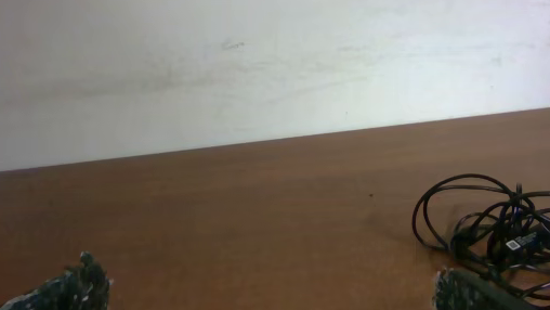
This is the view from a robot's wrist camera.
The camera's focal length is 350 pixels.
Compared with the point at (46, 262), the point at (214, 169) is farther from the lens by 16.2 cm.
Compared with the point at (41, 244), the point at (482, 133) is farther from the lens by 14.8 cm.
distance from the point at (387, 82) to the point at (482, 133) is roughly 17.9 cm
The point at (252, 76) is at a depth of 59.7 cm.
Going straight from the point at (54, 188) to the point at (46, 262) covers 19.8 cm.
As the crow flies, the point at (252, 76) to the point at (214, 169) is 17.0 cm.
